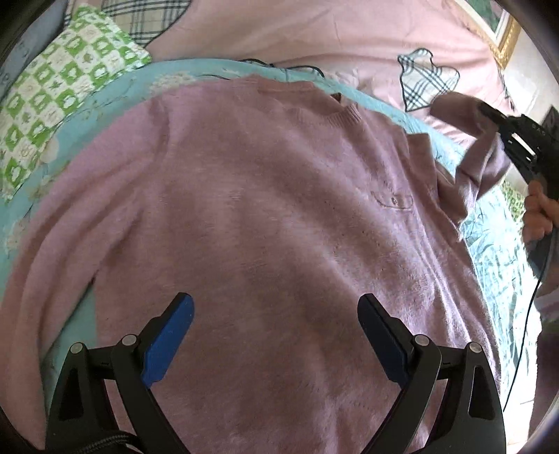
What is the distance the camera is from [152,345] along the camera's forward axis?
0.208 feet

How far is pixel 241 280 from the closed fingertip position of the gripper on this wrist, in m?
0.041

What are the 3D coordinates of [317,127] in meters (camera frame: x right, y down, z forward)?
(0.056, -0.144, 0.261)

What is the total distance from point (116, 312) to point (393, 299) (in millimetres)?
245

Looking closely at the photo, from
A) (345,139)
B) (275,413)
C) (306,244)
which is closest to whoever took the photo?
(275,413)

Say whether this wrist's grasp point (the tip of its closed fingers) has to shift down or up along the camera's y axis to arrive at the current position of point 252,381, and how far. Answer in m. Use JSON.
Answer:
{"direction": "down", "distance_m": 0.068}

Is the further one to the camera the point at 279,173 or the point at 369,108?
the point at 369,108

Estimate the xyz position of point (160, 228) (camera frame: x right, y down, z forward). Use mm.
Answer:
(-97, -5, 164)

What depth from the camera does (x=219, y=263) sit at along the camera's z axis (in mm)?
164

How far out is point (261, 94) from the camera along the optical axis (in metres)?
0.259

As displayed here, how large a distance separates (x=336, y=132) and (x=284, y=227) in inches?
6.75

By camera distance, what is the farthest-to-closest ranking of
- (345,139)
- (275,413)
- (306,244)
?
1. (345,139)
2. (306,244)
3. (275,413)

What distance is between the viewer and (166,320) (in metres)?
0.080

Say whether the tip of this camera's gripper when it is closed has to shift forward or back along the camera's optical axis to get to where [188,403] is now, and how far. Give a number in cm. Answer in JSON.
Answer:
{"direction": "back", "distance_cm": 2.6}

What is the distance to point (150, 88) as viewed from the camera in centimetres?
22.6

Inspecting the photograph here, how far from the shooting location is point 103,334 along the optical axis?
110 millimetres

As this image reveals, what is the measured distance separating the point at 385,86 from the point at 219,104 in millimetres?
356

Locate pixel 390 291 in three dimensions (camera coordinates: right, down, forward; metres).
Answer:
(0.115, 0.057, 0.188)

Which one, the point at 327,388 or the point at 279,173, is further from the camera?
the point at 279,173

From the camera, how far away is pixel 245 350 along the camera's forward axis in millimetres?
137

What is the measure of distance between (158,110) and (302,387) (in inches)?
12.36

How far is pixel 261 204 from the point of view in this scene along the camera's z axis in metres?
0.201

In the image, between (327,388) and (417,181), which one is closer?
(327,388)

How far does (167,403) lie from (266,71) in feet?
1.449

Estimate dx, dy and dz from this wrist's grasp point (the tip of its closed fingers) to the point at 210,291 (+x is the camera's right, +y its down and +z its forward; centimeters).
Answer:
(-4.9, 0.8, 2.2)

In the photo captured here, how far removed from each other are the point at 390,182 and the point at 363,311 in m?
0.217

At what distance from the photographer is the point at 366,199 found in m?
0.239
